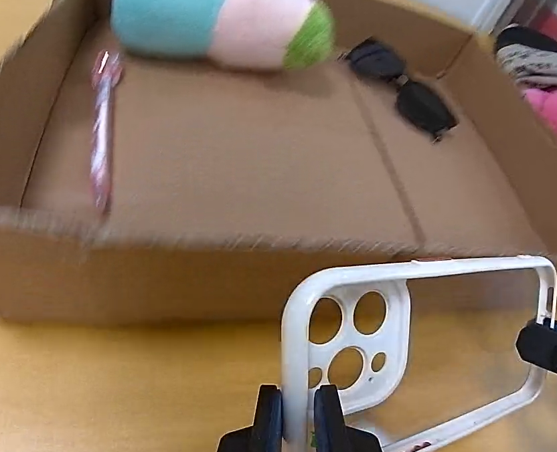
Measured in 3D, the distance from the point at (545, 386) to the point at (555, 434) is 38 mm.
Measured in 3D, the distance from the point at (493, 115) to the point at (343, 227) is 268 mm.
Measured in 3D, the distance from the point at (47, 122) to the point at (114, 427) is 206 mm.
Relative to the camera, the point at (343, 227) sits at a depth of 262 mm.
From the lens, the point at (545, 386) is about 239 mm away.
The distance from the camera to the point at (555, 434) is 215 mm.
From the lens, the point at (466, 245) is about 295 mm away.
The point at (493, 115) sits 399 mm from the camera.
